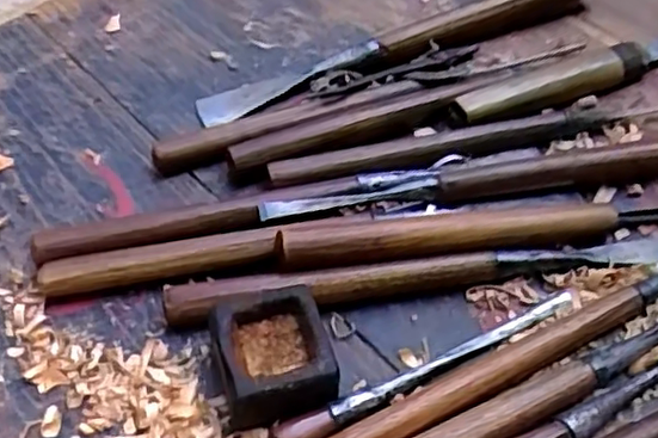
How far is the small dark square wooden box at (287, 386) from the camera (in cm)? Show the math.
Opposite edges: (258, 294), (288, 419)
Physical size ≈ 5.3 cm
Size in the image = √((288 - 258)² + (419 - 294)²) = 129 px
Focal length ≈ 750 px
Distance = focal length × physical size / size in the image = 750 × 5.3 / 129 = 30.8 cm
